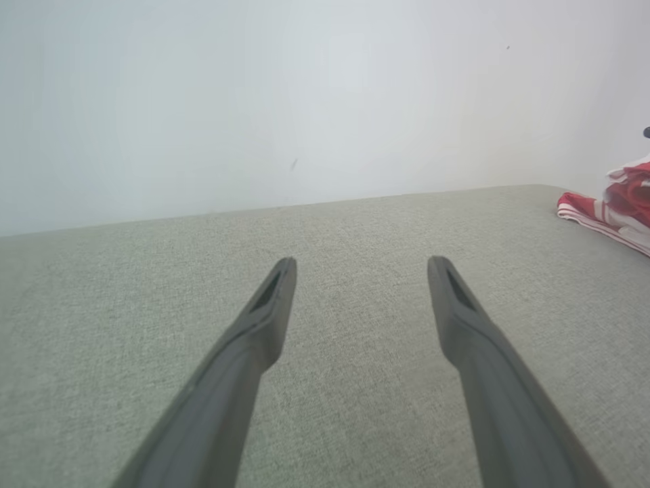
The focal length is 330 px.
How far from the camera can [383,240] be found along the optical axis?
28.7cm

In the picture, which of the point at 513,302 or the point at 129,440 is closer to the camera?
the point at 129,440

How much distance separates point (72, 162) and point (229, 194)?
0.185 metres

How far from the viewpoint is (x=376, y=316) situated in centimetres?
19.8

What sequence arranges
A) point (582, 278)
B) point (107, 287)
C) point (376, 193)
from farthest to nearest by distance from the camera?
point (376, 193) → point (582, 278) → point (107, 287)

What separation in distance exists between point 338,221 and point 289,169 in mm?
224

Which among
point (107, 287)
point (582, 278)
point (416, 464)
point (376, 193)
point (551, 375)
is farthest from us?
point (376, 193)

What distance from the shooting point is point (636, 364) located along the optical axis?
0.175 metres

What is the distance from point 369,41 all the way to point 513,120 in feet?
1.153

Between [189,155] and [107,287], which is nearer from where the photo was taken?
[107,287]

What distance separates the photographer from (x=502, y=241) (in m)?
0.299

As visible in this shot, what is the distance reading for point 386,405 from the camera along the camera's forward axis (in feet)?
0.486

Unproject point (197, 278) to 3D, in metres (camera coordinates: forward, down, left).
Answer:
(0.225, 0.023, 0.084)

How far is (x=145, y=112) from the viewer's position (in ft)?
1.368

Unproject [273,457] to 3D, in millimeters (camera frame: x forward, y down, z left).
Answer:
(128, 86, 21)

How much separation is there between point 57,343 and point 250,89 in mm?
375

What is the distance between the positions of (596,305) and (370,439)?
20.9 cm

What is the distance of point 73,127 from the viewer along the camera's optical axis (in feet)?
1.308

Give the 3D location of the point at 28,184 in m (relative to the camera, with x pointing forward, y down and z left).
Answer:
(0.406, -0.070, 0.350)

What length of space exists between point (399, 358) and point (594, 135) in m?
0.875

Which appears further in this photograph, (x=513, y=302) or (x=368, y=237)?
(x=368, y=237)

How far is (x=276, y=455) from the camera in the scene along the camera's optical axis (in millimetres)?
128

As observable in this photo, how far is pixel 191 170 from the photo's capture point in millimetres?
465
